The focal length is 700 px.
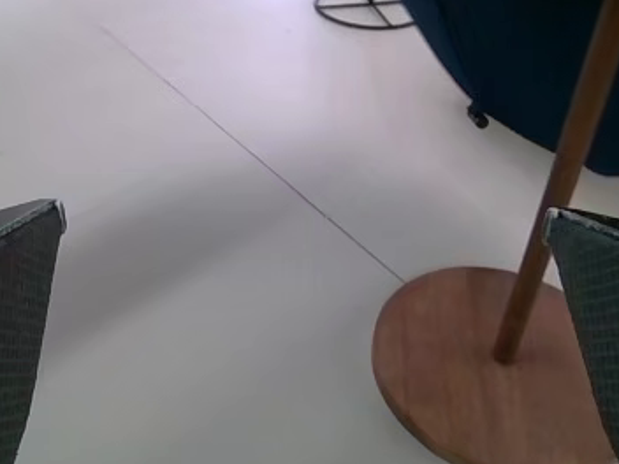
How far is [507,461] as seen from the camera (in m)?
0.345

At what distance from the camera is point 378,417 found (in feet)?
1.211

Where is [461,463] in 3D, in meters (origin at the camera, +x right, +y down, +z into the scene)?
(0.070, 0.109, 0.347)

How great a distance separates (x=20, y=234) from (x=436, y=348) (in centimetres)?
33.5

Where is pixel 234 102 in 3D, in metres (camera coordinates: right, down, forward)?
(-0.066, -0.113, 0.599)

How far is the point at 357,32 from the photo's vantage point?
73.0 cm

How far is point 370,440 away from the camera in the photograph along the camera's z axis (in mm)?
357

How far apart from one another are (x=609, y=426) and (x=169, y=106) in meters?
0.532

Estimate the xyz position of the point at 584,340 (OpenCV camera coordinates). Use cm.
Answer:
(3.7, 1.5, 10.2)

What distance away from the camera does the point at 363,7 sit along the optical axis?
0.780m

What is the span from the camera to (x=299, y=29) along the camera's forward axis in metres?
0.729

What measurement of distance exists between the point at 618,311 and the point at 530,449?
11.14 inches

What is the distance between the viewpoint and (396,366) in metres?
0.384

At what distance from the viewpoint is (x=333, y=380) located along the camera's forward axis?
38.3 centimetres

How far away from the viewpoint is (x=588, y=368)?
10.1 centimetres
